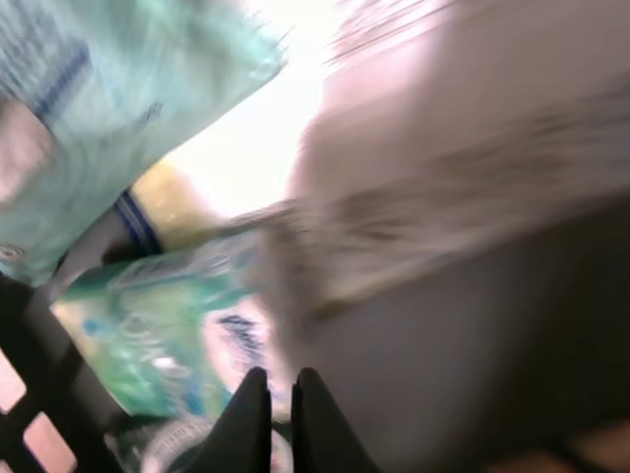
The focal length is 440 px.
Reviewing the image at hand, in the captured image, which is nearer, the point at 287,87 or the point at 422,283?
the point at 287,87

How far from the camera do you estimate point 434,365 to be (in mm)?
179

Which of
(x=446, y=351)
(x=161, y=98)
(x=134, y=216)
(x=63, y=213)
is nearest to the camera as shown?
(x=161, y=98)

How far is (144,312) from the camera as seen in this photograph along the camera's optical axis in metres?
0.123

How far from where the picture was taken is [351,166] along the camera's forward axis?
120 millimetres

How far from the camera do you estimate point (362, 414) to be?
0.185 metres

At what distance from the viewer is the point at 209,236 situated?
0.139 m

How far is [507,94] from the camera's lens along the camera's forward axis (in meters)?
0.110

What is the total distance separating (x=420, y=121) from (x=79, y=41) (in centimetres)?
8.0

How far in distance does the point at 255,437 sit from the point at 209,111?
2.93 inches

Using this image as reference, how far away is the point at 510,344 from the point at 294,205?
108 millimetres

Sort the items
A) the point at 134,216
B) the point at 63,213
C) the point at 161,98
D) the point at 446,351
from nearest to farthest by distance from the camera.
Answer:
1. the point at 161,98
2. the point at 63,213
3. the point at 134,216
4. the point at 446,351

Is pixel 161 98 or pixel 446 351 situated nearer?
pixel 161 98

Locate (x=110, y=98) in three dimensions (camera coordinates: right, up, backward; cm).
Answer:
(-4.3, 2.9, -8.9)

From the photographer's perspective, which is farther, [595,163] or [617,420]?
[617,420]

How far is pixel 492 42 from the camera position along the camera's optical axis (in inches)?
4.08

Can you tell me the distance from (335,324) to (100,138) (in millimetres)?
109

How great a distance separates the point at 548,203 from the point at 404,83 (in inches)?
2.21

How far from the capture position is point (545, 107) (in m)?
0.112

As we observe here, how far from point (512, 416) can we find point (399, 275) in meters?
0.094

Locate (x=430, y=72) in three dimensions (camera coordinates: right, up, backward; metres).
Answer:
(0.027, 0.039, -0.107)

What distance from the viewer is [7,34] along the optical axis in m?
0.079

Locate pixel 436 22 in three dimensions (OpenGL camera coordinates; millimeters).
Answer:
(27, 49, -102)
